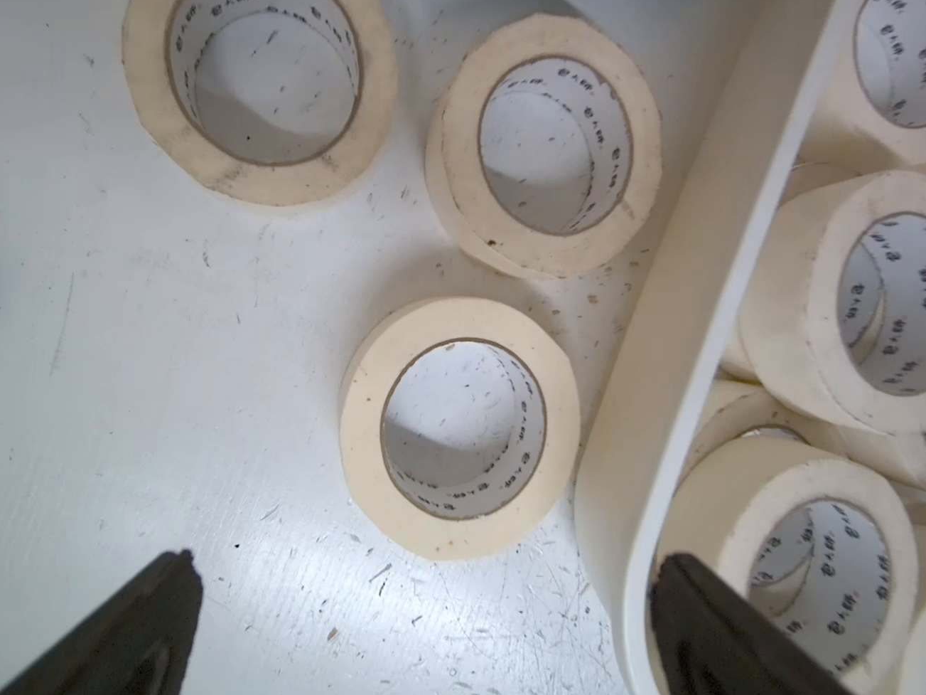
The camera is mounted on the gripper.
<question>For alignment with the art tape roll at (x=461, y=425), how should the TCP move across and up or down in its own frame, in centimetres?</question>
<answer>It's 1.9 centimetres right and 8.2 centimetres down.</answer>
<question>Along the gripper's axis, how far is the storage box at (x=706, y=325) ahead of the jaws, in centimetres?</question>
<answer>I'd say 9.9 centimetres.</answer>
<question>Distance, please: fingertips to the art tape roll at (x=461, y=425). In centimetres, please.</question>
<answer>Estimated at 16.4 centimetres.</answer>
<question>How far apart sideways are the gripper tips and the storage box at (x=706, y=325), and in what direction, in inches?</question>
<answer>4.3 inches right.</answer>
